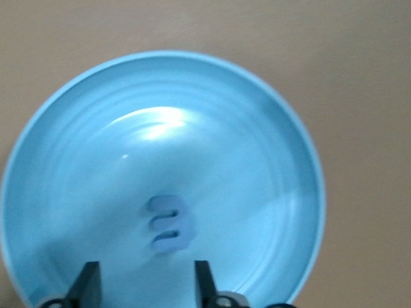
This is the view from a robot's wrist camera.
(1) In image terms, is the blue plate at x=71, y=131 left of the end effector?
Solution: Yes.
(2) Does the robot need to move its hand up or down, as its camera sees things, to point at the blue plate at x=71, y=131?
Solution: Up, toward the blue plate at x=71, y=131.
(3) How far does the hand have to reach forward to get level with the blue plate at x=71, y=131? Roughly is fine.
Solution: About 3 cm along the axis.
